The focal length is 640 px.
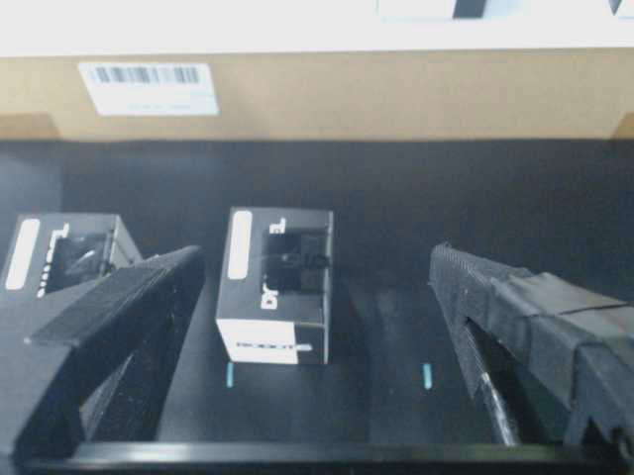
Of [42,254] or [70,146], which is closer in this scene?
[42,254]

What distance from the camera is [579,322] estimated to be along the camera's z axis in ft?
0.323

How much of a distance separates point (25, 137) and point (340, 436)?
0.262 metres

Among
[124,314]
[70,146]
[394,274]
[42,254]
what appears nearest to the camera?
[124,314]

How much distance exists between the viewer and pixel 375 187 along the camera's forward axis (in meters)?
0.377

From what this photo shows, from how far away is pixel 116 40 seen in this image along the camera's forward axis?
0.980 feet

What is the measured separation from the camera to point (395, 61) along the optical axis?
1.115 feet

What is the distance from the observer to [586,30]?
0.961 ft

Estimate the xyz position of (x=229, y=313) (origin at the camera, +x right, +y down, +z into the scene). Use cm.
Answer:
(-3.7, 2.9, 28.0)

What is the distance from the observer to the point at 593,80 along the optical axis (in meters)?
0.351

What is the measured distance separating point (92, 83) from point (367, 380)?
0.218 metres

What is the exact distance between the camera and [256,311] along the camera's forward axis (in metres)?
0.280

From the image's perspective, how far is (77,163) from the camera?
15.27 inches

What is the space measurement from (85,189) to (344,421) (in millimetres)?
202

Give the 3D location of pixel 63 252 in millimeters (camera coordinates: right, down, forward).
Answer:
(-115, 3, 297)

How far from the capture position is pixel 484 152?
15.36 inches

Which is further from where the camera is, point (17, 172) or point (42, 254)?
point (17, 172)

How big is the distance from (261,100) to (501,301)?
274mm

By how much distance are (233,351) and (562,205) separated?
0.205 metres

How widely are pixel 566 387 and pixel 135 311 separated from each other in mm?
70

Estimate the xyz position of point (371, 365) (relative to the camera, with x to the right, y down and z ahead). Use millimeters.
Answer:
(30, 60, 324)

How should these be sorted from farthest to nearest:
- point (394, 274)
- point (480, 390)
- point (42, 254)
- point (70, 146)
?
1. point (70, 146)
2. point (394, 274)
3. point (42, 254)
4. point (480, 390)

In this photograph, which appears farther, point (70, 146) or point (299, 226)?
point (70, 146)
